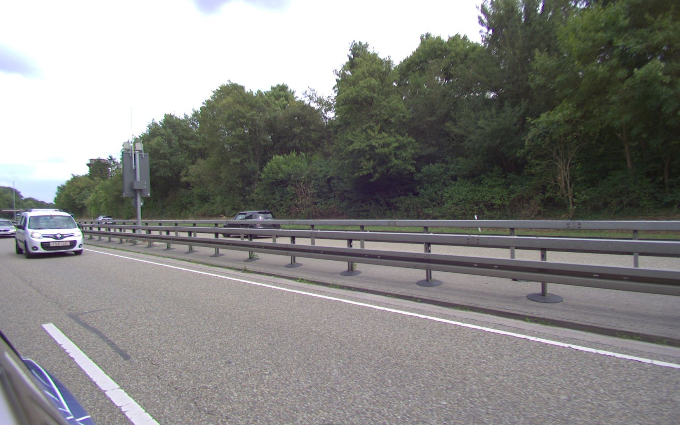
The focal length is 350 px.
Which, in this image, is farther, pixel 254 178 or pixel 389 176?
pixel 254 178

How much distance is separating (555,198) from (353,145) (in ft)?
43.8

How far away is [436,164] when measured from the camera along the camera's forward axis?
24.7 metres

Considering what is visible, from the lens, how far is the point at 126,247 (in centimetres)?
1770

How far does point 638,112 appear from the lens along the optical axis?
16.1 metres

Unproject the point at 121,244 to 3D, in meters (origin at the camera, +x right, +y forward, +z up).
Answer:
(-11.41, 18.93, -1.73)

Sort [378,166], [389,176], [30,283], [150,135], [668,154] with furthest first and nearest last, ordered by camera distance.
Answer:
1. [150,135]
2. [378,166]
3. [389,176]
4. [668,154]
5. [30,283]

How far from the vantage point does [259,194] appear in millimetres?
41485

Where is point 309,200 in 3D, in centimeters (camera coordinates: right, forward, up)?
(-239, 3329, 95)

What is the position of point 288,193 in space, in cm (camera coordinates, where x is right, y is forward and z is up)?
(-457, 3522, 172)

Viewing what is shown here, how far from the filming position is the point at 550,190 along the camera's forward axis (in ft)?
74.2

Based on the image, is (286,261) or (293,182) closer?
(286,261)

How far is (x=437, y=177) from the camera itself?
2489cm

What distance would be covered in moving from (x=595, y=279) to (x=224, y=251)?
11.5m

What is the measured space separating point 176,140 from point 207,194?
1047 centimetres

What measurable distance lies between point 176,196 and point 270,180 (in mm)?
25258

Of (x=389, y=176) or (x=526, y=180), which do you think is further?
(x=389, y=176)

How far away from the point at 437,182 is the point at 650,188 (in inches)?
447

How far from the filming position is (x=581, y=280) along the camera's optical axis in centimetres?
497

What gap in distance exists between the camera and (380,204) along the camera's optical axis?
1133 inches

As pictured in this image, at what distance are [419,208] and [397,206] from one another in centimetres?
207

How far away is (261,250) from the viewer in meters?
9.91

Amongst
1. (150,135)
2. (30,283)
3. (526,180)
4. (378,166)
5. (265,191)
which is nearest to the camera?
(30,283)
